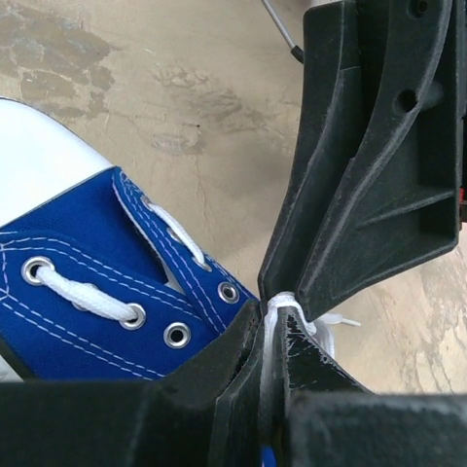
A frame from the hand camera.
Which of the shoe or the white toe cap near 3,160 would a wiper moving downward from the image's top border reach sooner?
the white toe cap
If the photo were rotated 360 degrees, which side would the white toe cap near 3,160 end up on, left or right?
left
